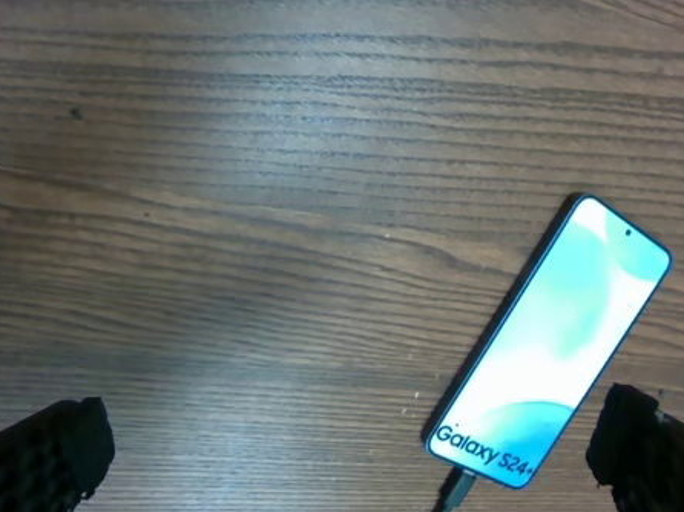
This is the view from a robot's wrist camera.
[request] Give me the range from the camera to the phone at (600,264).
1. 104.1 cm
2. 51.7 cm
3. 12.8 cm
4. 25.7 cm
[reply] 4
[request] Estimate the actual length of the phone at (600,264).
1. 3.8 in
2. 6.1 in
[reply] 2
